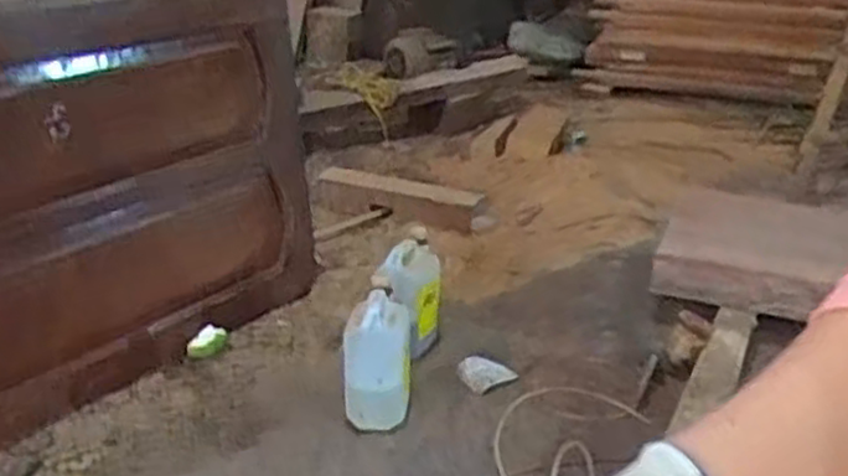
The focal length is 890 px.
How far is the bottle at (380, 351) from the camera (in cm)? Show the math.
Edges: (376, 288), (376, 431)
Real span ≈ 30.4 cm
Apparent span = 431 - 288 = 143 px
Depth = focal length × real span / apparent span = 890 × 30.4 / 143 = 189.2 cm
